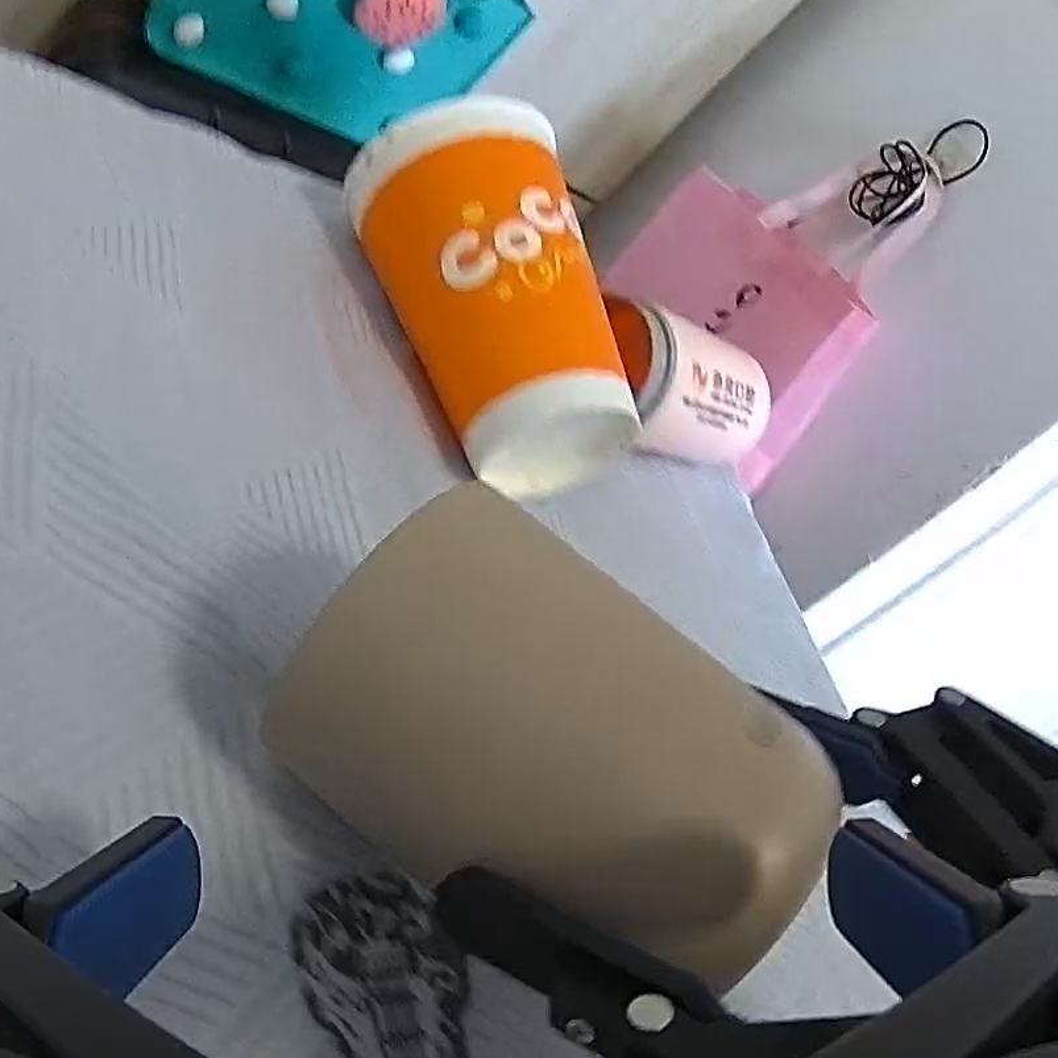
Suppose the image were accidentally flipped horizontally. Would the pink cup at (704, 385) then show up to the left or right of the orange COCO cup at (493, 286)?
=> Left
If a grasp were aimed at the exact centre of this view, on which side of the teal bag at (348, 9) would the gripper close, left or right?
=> Right
